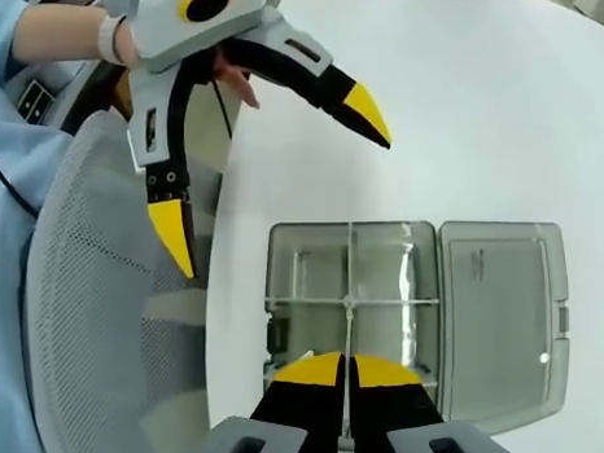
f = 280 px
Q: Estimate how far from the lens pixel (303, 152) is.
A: That's 26.5 cm.
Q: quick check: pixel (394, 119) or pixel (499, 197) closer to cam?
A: Pixel (499, 197), I think.
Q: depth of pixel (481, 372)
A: That's 14.3 cm.
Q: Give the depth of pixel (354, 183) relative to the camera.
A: That's 24.0 cm.
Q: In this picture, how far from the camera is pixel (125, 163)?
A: Roughly 20.9 cm from the viewpoint.
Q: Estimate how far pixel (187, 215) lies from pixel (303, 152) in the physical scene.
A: I get 15.2 cm.
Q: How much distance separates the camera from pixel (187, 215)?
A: The camera is 14.5 cm from pixel (187, 215).
